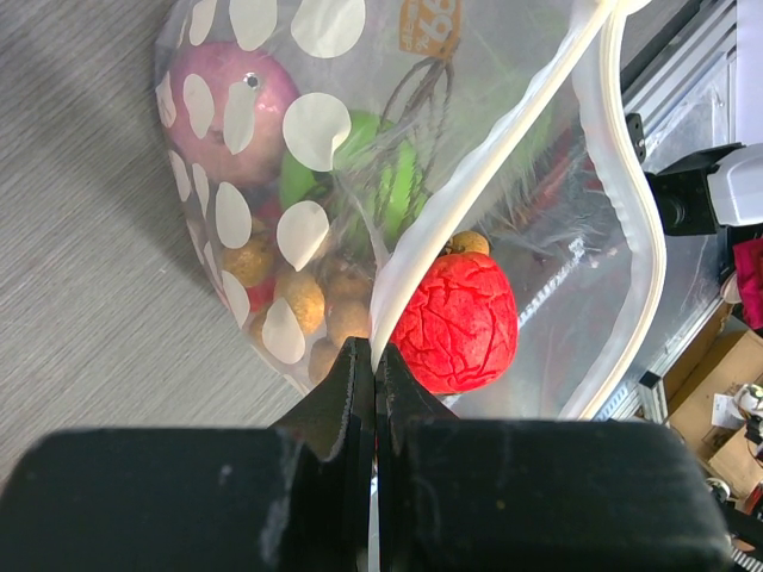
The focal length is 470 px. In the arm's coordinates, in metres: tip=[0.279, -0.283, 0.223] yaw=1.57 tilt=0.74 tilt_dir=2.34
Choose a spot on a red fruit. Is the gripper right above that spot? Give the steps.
Red fruit: at (457, 333)
Spot straight below the gripper: (202, 216)
Error right in the image ≈ 0.054 m
Error up in the image ≈ -0.019 m
Image right, in the arm's axes = (cos(yaw), sin(yaw)) = (cos(1.57), sin(1.57)) = (0.001, 1.000)
Image up, in the arm's axes = (-sin(yaw), cos(yaw)) = (-1.000, 0.001)
Move = error right × image right + error up × image up = 0.054 × (0.001, 1.000) + (-0.019) × (-1.000, 0.001) = (0.019, 0.054) m
Goal = tip + move = (0.279, -0.283) + (0.019, 0.054) = (0.298, -0.229) m
Length of the move = √(0.019² + 0.054²) = 0.057 m
Lined up (within 0.02 m)? 0.057 ≥ 0.02, so no
